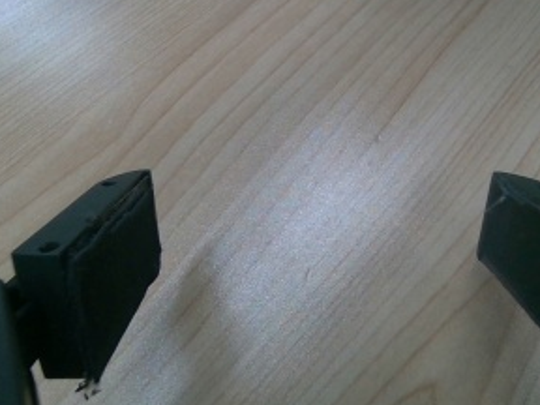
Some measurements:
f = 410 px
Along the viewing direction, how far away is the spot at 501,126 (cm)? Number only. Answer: 12.8
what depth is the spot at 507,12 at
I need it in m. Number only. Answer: 0.148
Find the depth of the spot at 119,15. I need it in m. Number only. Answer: 0.169
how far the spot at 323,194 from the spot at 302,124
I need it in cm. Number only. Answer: 2.7
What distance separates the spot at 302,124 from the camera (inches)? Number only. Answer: 5.4
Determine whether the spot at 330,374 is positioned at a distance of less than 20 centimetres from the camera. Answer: Yes
